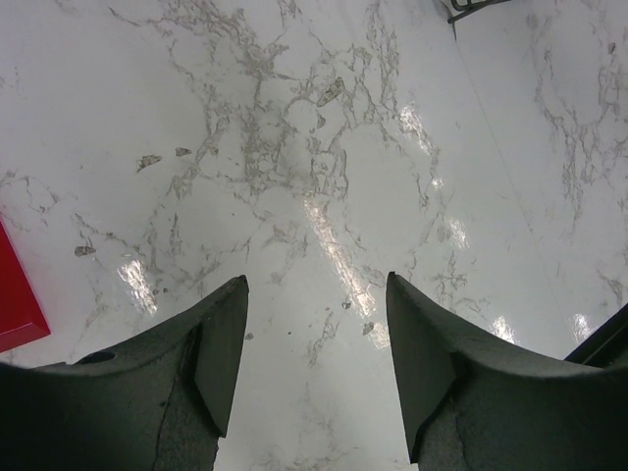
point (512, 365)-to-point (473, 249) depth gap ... 24 cm
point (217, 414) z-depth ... 11 cm
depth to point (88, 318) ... 22 cm
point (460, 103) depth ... 30 cm
